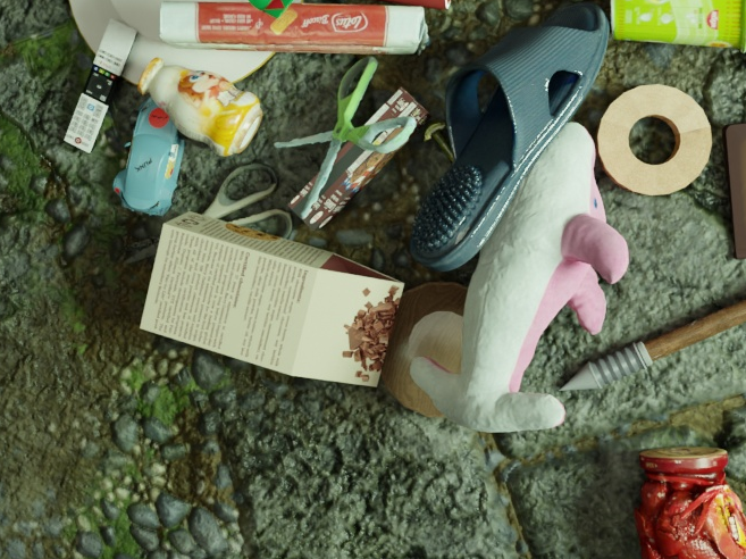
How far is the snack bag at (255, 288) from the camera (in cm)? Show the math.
Opposite edges: (153, 267), (390, 335)
True size ≈ 21.4 cm
Size in pixels = sqrt((390 - 153)^2 + (335 - 267)^2) = 247 px
Focal length ≈ 1040 px
Depth = focal length * true size / size in pixels = 1040 * 21.4 / 247 = 90.1 cm
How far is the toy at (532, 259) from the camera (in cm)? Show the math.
Opposite edges: (595, 144), (431, 402)
True size ≈ 24.9 cm
Size in pixels = sqrt((595 - 431)^2 + (402 - 144)^2) = 306 px
Depth = focal length * true size / size in pixels = 1040 * 24.9 / 306 = 84.6 cm
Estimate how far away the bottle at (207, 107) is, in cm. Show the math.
Opposite edges: (141, 74), (255, 134)
True size ≈ 11.4 cm
Size in pixels = sqrt((255 - 141)^2 + (134 - 74)^2) = 129 px
Depth = focal length * true size / size in pixels = 1040 * 11.4 / 129 = 91.9 cm
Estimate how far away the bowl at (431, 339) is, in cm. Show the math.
Opposite edges: (443, 281), (410, 410)
True size ≈ 11.5 cm
Size in pixels = sqrt((443 - 410)^2 + (410 - 281)^2) = 133 px
Depth = focal length * true size / size in pixels = 1040 * 11.5 / 133 = 89.9 cm
